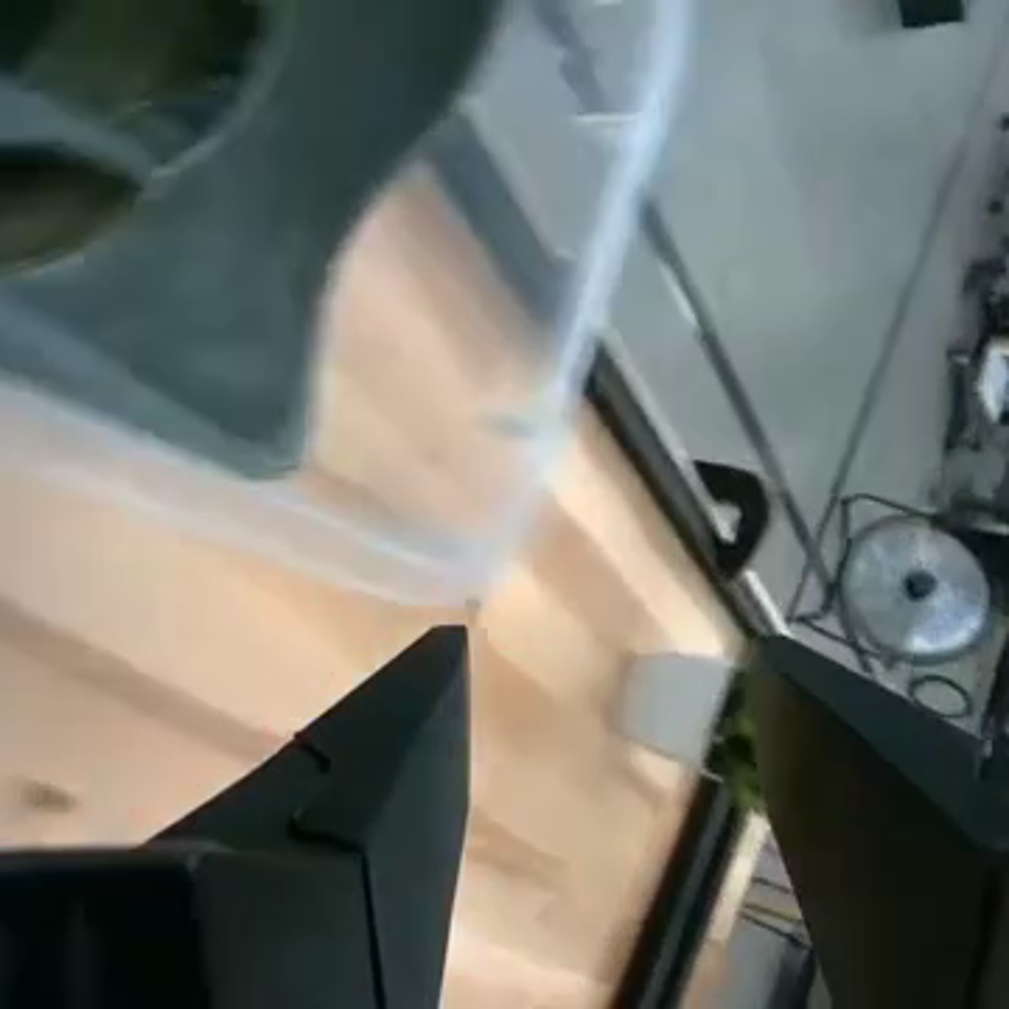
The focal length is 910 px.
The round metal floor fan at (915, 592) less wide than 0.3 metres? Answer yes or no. no
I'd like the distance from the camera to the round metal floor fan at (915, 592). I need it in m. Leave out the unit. 3.11
